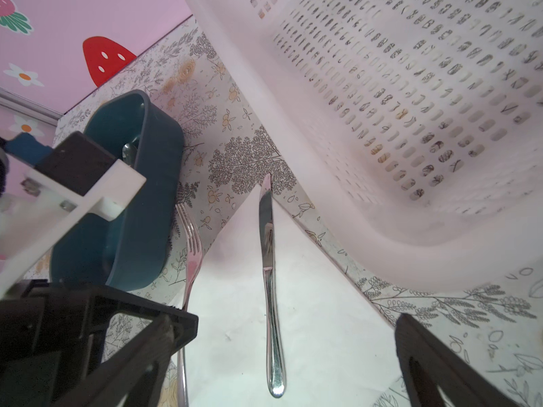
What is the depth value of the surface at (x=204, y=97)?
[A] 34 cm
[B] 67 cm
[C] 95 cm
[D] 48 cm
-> A
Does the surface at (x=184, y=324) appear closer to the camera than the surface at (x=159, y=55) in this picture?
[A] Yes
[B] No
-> A
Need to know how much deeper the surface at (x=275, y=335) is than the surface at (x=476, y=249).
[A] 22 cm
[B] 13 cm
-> B
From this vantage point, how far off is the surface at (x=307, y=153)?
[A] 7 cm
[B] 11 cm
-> B
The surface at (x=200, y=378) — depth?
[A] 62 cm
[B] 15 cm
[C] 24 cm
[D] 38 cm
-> C
